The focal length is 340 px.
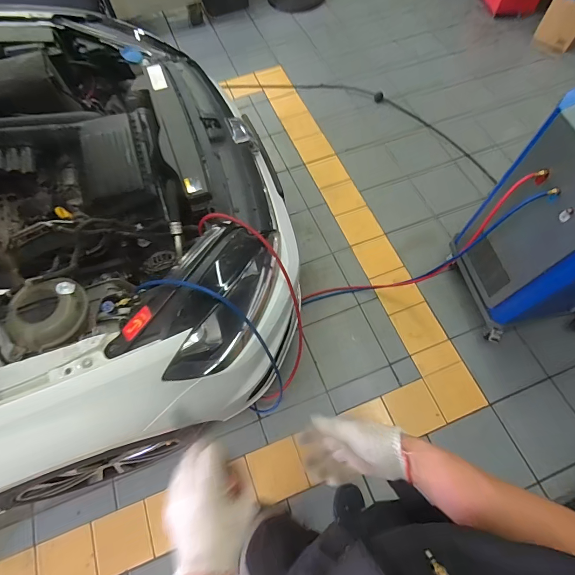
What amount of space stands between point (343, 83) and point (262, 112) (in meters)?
0.560

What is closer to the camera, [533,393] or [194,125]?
[194,125]

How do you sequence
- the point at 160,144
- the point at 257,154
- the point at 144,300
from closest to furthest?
1. the point at 144,300
2. the point at 160,144
3. the point at 257,154

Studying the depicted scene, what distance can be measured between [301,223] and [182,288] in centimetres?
110.0

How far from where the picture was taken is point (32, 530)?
3.992ft

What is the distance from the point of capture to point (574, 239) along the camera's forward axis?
39.37 inches

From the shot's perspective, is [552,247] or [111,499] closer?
[552,247]

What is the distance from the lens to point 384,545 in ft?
1.203

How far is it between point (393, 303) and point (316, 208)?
645 millimetres

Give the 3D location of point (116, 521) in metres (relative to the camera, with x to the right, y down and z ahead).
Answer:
(-0.618, 0.848, 1.241)

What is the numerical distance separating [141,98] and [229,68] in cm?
145.3

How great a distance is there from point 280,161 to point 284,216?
936mm

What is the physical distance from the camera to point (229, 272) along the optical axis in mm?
916

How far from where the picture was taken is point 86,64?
50.64 inches

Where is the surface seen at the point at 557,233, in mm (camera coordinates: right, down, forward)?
(818, -162, 1039)

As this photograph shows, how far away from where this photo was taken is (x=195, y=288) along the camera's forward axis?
0.836 m

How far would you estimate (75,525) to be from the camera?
3.980ft

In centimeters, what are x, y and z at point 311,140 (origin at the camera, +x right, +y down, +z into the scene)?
(13.9, -83.8, 195.2)

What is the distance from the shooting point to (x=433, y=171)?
200.2 cm

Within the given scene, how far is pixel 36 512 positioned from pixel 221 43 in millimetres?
2827

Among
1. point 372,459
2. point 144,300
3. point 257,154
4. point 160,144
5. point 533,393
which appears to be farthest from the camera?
point 533,393

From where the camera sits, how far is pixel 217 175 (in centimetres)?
101.6

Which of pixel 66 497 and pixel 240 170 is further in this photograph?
pixel 66 497
